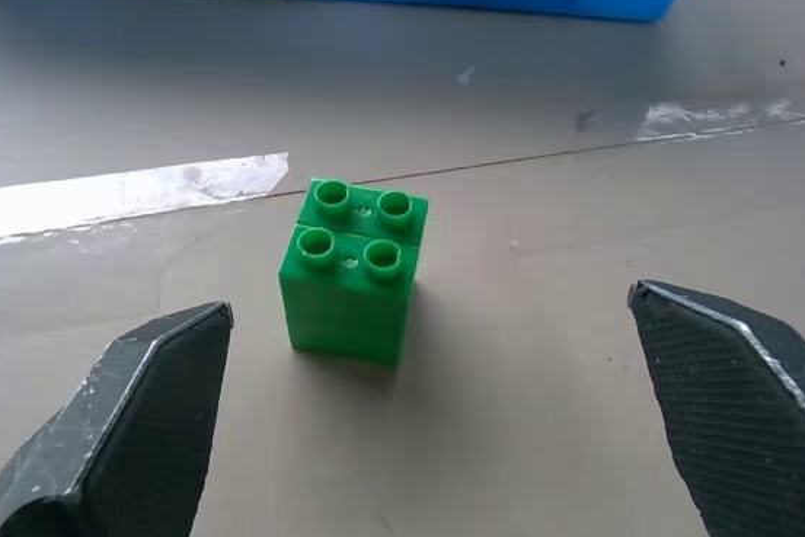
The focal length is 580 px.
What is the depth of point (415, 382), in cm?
14.8
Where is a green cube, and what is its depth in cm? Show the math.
Pixel: (353, 271)
Endpoints: (284, 258), (412, 282)
Size in pixels = √((412 − 284)² + (282 − 258)²) = 130 px
Real size ≈ 2.8 cm
Distance from the camera = focal length × real size / size in pixels = 580 × 2.8 / 130 = 12.5 cm
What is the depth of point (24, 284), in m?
0.159
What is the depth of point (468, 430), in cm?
14.1
